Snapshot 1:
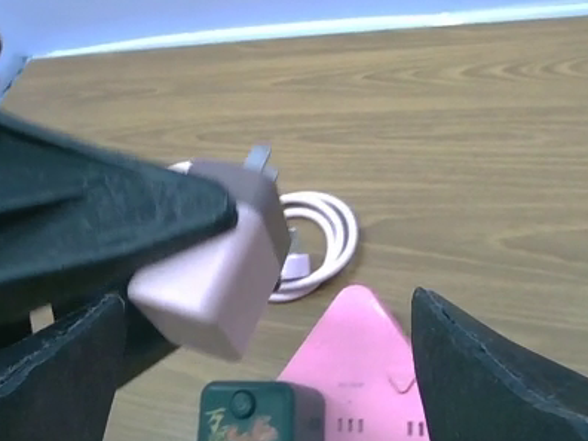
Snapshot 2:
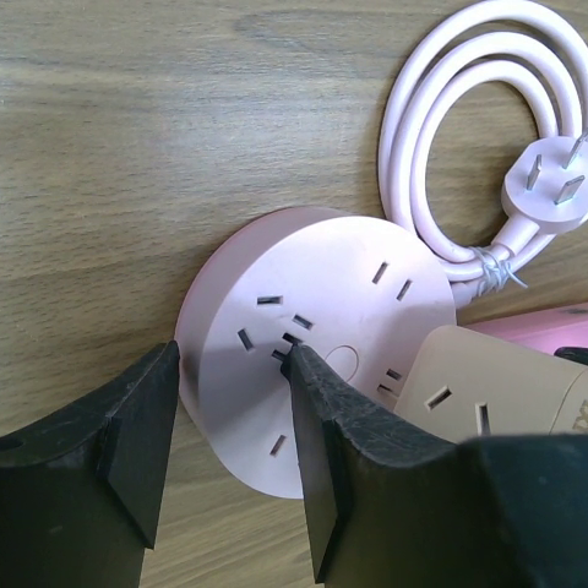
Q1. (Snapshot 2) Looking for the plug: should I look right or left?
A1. Right

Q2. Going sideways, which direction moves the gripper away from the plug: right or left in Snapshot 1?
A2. Right

